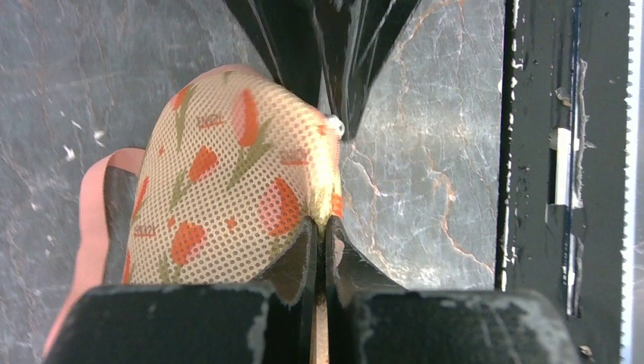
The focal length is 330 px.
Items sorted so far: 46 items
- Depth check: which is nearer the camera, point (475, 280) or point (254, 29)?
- Going with point (254, 29).
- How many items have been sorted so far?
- 46 items
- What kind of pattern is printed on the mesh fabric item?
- Red flowers with green stems
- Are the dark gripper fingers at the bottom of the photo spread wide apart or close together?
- The fingers are close together at their tips.
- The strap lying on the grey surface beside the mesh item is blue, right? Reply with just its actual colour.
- Pink
